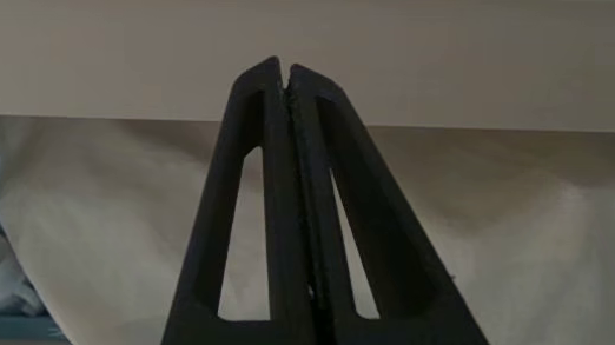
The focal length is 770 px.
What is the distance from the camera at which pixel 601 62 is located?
38.8 cm

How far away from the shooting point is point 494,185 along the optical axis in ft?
2.13

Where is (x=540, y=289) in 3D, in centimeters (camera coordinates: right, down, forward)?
(18.8, 9.4, 66.0)

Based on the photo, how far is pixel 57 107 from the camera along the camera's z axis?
409mm

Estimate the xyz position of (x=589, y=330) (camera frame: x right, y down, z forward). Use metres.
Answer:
(0.231, 0.129, 0.673)

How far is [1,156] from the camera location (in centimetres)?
68.3

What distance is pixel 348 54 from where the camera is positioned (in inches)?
14.97

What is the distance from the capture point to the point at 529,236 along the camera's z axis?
2.110ft

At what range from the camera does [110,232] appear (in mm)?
663

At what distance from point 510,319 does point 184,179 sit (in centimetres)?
30.0

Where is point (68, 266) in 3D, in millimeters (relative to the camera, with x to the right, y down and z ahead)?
(-213, 83, 668)

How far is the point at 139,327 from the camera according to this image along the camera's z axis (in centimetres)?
68.8

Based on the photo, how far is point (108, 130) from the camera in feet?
2.17

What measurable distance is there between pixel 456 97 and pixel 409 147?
0.26 meters

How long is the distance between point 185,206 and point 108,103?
0.27m

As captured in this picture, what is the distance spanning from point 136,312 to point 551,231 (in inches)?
14.15
